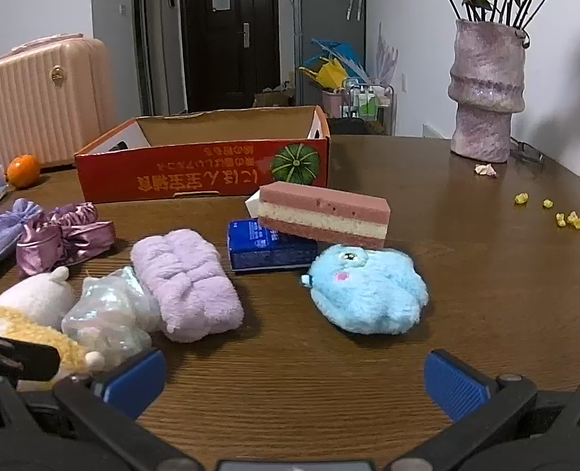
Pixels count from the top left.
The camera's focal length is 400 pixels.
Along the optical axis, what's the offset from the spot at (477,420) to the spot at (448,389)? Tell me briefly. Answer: It's 4.5 centimeters deeper.
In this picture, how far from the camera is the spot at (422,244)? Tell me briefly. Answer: Around 38.3 centimeters.
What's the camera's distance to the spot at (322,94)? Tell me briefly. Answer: Its depth is about 287.7 centimeters.
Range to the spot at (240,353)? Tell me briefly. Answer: Somewhere near 25.9 centimeters.
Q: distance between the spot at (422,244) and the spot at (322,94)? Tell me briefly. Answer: Around 271.7 centimeters, point to point.
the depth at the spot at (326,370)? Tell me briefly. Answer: 24.5 centimeters or so.
